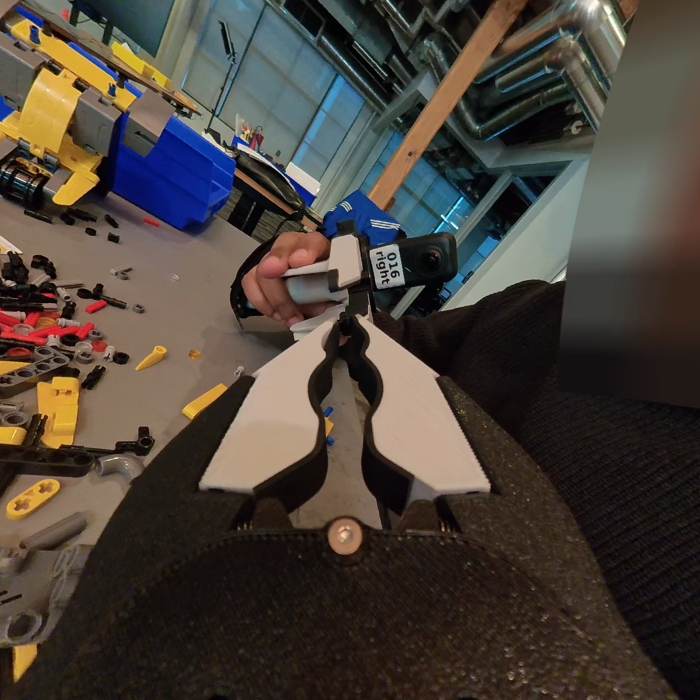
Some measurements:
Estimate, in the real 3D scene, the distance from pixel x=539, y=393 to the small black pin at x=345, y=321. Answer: 0.224 meters
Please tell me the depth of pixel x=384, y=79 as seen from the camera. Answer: 4.397 meters
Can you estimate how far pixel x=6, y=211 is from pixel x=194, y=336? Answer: 0.164 meters
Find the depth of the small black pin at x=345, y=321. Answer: 0.137 meters
